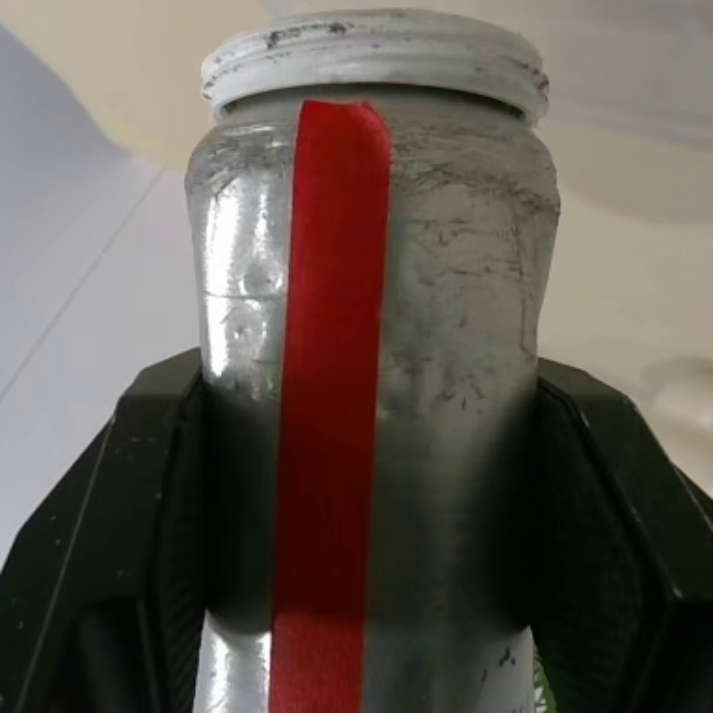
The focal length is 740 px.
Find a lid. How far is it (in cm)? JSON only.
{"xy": [412, 47], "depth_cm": 7.3}
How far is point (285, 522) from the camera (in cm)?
7.2
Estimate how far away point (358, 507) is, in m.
0.072
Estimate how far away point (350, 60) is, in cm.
7.4
